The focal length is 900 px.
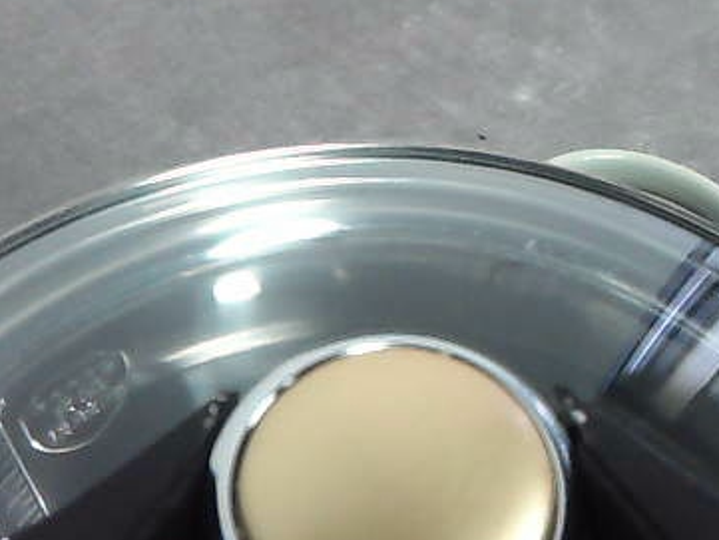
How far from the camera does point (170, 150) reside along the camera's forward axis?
1.425ft

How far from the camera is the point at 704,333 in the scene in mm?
207

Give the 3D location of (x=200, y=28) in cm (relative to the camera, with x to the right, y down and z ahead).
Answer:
(-8.8, -13.3, 49.9)

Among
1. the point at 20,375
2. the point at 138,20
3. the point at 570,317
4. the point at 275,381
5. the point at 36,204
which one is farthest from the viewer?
the point at 138,20

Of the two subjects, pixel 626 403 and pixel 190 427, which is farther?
pixel 626 403

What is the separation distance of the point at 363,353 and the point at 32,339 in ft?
0.36

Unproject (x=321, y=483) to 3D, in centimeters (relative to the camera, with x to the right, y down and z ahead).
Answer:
(-0.4, 2.5, 10.5)

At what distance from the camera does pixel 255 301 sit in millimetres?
224

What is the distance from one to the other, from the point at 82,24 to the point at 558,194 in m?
0.36

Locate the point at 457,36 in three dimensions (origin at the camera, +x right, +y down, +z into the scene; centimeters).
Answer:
(5.4, -12.9, 49.3)

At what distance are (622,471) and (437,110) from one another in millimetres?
367

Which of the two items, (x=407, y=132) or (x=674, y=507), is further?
(x=407, y=132)

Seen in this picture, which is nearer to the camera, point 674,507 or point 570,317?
point 674,507

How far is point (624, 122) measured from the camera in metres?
0.45

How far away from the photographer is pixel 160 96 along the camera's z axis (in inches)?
18.18

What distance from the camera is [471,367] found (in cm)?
11.4

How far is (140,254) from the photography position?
210 millimetres

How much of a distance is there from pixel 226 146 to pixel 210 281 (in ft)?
0.76

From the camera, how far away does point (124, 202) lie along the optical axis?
212 mm

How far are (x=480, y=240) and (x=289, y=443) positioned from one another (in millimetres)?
123

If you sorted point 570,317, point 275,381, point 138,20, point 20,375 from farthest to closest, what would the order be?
point 138,20 → point 570,317 → point 20,375 → point 275,381

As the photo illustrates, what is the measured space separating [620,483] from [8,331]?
14.3 centimetres

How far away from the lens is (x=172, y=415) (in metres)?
0.21
